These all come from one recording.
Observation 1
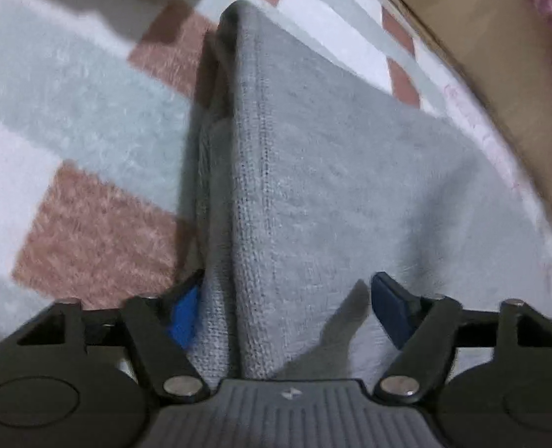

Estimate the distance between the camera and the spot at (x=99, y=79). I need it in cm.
From where the picture was taken, the spot at (x=99, y=79) is about 15.1 cm away.

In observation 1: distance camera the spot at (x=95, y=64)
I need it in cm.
The range from the camera to the spot at (x=95, y=64) is 15.1 cm.

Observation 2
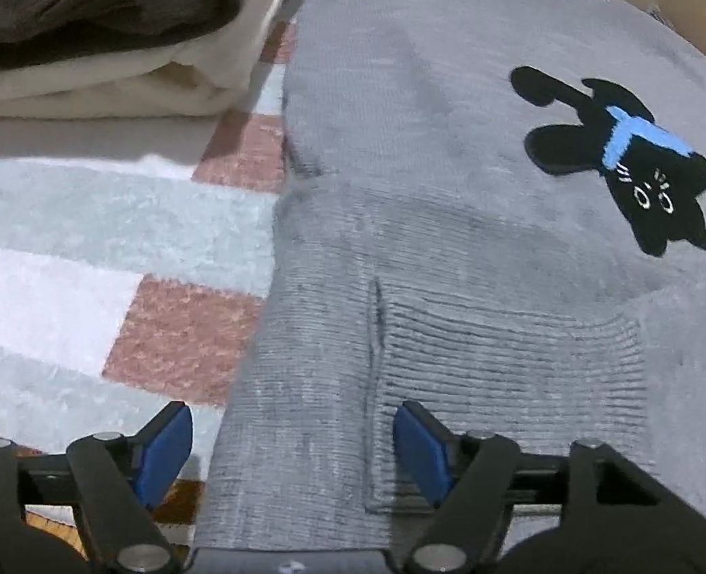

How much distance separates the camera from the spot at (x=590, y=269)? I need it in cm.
Along the camera's viewing axis, the spot at (x=590, y=269) is 25.0 cm out.

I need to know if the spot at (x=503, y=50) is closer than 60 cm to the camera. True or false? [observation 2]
true

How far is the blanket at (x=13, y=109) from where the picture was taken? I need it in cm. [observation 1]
The depth at the blanket at (x=13, y=109) is 12.1 cm.

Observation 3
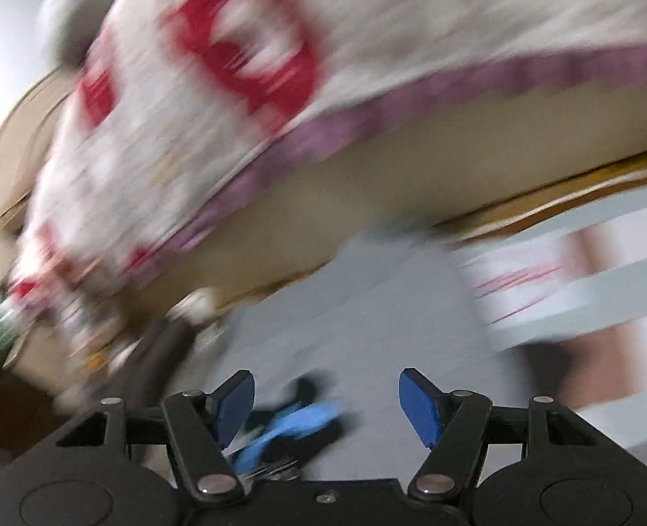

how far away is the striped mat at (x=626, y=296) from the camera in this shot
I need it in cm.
The camera is separated from the striped mat at (x=626, y=296) by 25.0 cm.

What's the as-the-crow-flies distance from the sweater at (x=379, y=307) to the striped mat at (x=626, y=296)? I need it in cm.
The real-world distance between the sweater at (x=379, y=307) and the striped mat at (x=626, y=296) is approximately 29.5 cm.

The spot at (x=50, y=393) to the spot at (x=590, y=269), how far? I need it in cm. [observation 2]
The vector from the spot at (x=50, y=393) to the spot at (x=590, y=269) has a length of 27.1 cm.

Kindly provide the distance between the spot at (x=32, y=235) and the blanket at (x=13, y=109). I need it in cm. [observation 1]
distance from the spot at (x=32, y=235) to the blanket at (x=13, y=109) is roughly 5.5 cm

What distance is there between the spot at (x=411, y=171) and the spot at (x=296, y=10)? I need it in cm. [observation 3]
The spot at (x=411, y=171) and the spot at (x=296, y=10) are 24.2 cm apart.

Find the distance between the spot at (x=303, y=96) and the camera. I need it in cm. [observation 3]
The camera sees the spot at (x=303, y=96) at a depth of 37.1 cm.

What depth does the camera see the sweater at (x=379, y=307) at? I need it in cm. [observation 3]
The camera sees the sweater at (x=379, y=307) at a depth of 45.9 cm.

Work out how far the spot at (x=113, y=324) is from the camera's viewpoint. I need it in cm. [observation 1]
The spot at (x=113, y=324) lies at roughly 8.8 cm from the camera.

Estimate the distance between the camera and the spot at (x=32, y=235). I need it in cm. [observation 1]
The range from the camera to the spot at (x=32, y=235) is 11.7 cm.

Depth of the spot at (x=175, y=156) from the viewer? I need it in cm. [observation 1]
The camera sees the spot at (x=175, y=156) at a depth of 16.6 cm.

